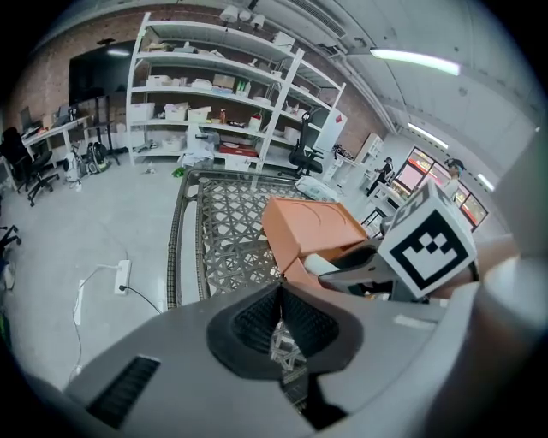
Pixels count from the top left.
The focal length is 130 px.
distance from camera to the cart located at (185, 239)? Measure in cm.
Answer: 23.2cm.
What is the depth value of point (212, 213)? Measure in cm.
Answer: 30.0cm.
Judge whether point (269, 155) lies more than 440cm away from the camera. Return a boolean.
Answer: False
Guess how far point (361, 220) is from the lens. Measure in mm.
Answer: 2378mm.
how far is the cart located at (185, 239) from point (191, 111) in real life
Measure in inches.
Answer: 71.0in.
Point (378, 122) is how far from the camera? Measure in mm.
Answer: 3016mm.
